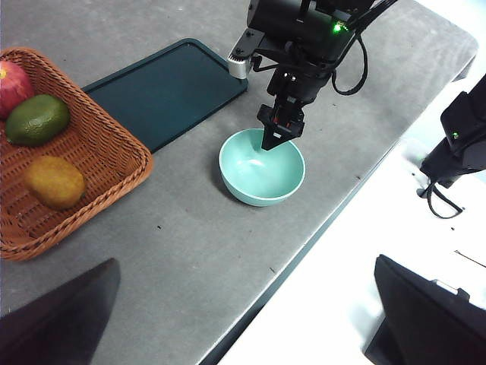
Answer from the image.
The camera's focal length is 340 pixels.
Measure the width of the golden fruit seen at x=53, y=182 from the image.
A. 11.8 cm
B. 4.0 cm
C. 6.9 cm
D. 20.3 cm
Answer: C
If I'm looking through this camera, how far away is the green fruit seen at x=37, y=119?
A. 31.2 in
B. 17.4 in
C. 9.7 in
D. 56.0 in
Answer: B
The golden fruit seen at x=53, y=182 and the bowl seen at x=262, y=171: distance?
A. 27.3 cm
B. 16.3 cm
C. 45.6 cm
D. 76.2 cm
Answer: A
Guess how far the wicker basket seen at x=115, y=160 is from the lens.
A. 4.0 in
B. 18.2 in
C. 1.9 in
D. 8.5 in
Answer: B
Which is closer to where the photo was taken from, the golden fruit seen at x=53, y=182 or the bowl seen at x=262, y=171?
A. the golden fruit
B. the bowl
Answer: A
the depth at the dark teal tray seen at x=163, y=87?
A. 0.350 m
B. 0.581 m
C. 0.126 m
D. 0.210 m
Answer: B
